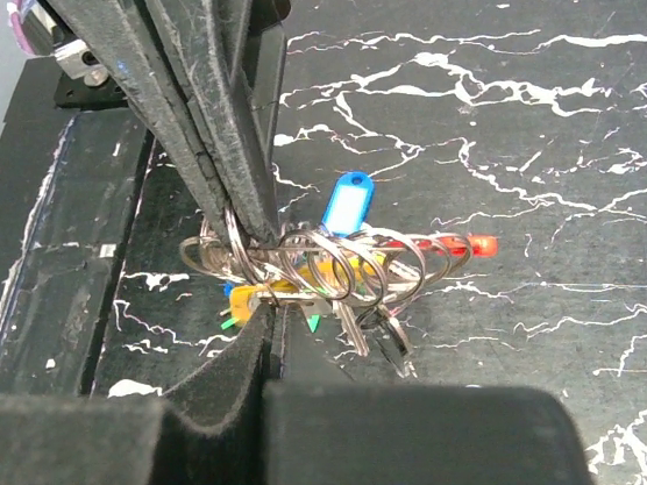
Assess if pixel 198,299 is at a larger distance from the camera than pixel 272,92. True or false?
True
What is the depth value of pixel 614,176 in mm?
278 millimetres
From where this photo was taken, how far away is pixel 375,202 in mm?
293 millimetres
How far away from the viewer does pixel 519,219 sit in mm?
275 millimetres
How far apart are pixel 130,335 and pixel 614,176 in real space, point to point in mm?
282 millimetres
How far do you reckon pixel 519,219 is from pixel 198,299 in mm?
183 millimetres
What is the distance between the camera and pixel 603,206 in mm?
271 millimetres
